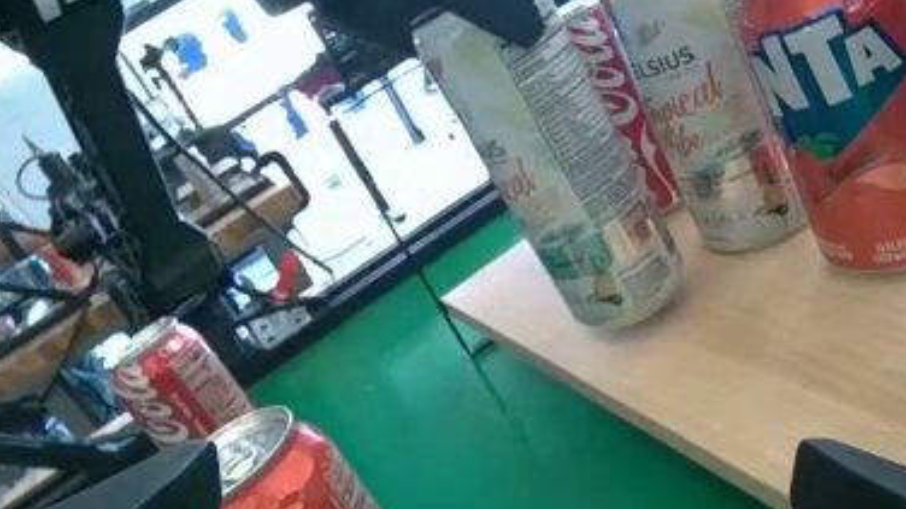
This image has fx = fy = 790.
A laser rangefinder at the camera fires one pulse that strikes both the white can seen at (555, 150) and the red Coca-Cola can seen at (179, 392). Does the reflection off the white can seen at (555, 150) come back later?
no
Sweeping your gaze from the left side of the picture, which of the red Coca-Cola can seen at (179, 392) or the white can seen at (555, 150) would you notice later?
the white can
From the camera's view, which side of the white can seen at (555, 150) should you push, right or left, to slide it toward the red Coca-Cola can seen at (179, 392)?
right
